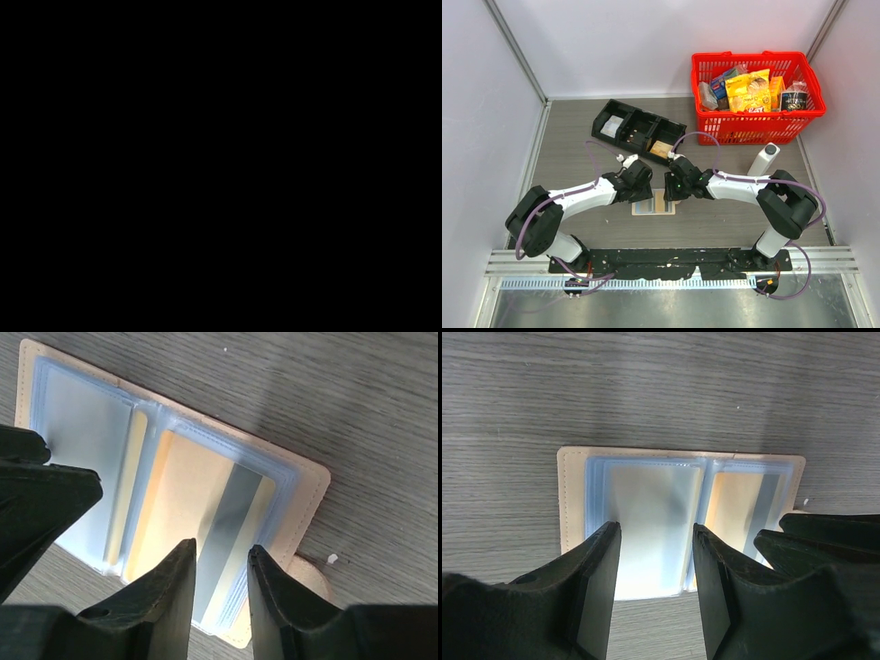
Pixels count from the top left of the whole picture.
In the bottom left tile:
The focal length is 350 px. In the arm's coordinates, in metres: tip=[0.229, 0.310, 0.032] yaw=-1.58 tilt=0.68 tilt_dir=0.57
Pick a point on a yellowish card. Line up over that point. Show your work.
Yellowish card: at (194, 495)
Spot straight below the gripper: (231, 539)
Gap right in the picture ≈ -0.018 m
Gap up in the picture ≈ 0.019 m
Picture right, in the arm's axes = (cos(yaw), sin(yaw)) = (cos(-1.58), sin(-1.58)) = (-0.009, -1.000)
Picture up, in the arm's axes = (-sin(yaw), cos(yaw)) = (1.000, -0.009)
Move = gap right × picture right + gap up × picture up = -0.018 × (-0.009, -1.000) + 0.019 × (1.000, -0.009) = (0.019, 0.018) m
New position = tip + move = (0.229, 0.310) + (0.019, 0.018) = (0.248, 0.328) m
Distance to move = √(0.019² + 0.018²) = 0.026 m
Lined up already (within 0.02 m)? 0.026 ≥ 0.02, so no
